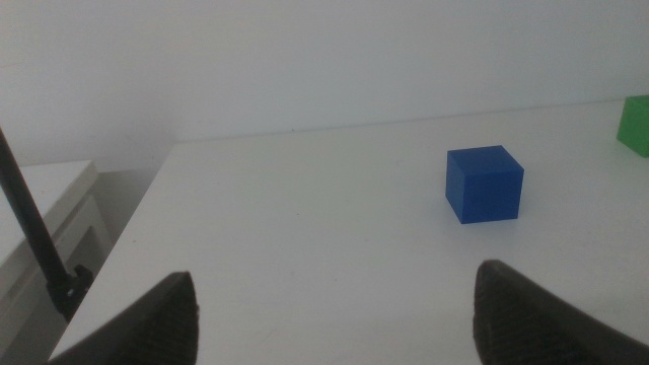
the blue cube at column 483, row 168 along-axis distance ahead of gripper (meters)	0.26
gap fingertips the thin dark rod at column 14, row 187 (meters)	0.40
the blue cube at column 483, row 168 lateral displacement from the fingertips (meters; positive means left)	-0.13
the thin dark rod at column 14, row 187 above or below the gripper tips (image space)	above
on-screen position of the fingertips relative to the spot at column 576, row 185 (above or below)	below
